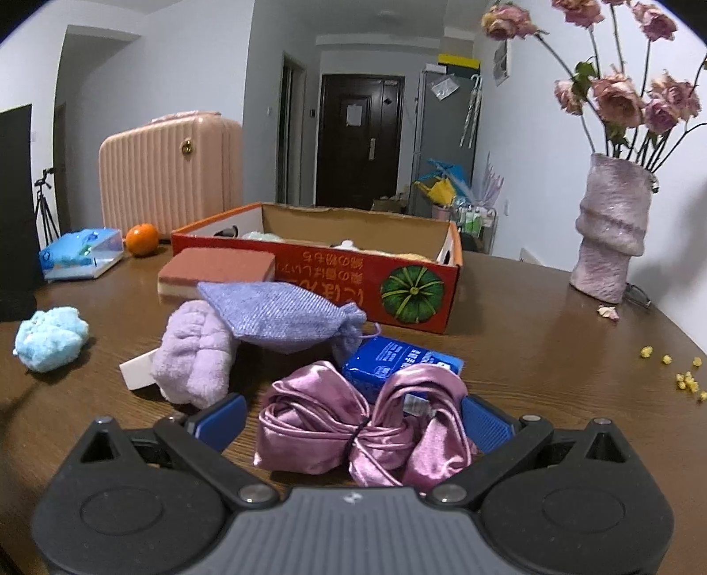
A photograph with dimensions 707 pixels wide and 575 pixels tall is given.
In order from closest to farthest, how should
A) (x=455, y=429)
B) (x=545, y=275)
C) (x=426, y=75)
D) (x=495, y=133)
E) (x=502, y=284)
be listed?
1. (x=455, y=429)
2. (x=502, y=284)
3. (x=545, y=275)
4. (x=495, y=133)
5. (x=426, y=75)

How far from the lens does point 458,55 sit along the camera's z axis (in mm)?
2552

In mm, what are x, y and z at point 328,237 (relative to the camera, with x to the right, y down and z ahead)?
(-43, -133, 526)

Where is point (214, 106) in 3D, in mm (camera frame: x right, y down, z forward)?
(-1208, -1832, 2206)

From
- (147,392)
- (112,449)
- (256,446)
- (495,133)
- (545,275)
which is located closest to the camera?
(112,449)

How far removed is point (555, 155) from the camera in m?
0.984

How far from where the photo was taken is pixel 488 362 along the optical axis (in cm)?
27.4

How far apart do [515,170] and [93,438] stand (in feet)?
6.192

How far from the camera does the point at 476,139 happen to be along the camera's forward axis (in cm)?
247.1

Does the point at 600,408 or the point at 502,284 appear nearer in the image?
the point at 600,408

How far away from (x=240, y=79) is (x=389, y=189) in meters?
2.783

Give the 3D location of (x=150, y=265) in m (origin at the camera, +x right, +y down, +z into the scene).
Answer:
(-0.322, -0.085, 0.442)

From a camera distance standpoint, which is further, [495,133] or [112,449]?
[495,133]

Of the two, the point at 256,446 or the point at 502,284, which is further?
the point at 502,284

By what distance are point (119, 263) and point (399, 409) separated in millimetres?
536

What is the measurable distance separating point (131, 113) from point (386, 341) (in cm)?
366.0

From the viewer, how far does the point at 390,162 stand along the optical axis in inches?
167.21

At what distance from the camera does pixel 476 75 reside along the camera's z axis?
85.52 inches

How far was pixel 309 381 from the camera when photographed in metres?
0.147

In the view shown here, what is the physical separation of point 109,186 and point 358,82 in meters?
4.463

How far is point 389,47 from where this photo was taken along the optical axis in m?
3.351

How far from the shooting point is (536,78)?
3.438ft

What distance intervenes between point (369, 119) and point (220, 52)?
249.2cm
